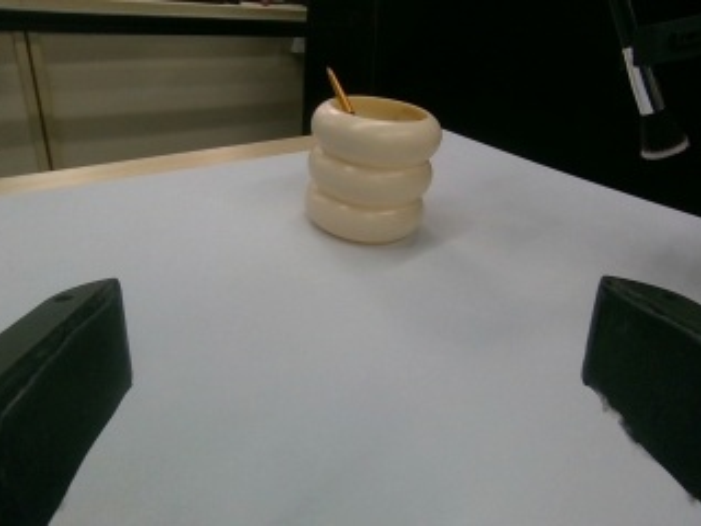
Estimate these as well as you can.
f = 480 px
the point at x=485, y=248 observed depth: 41.2 cm.
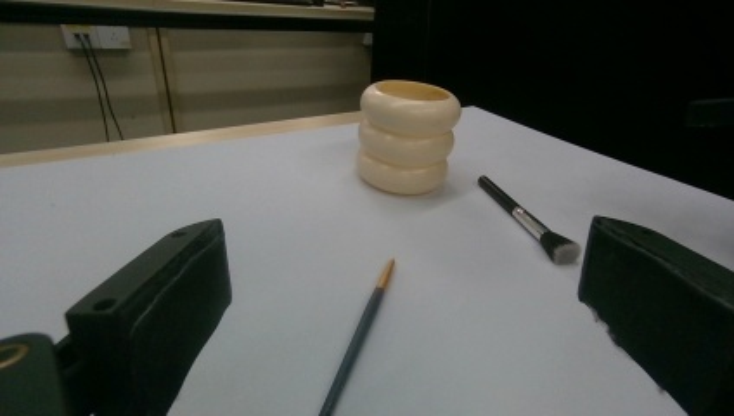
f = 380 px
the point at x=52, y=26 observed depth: 111.9 cm.
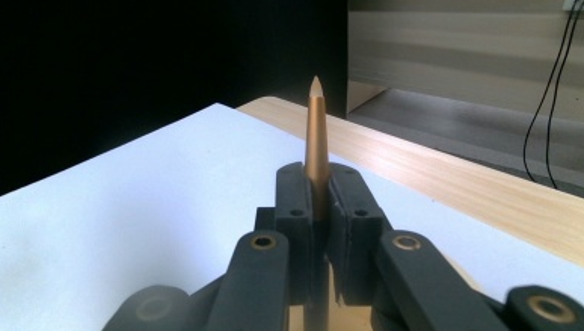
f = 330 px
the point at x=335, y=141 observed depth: 43.3 cm.
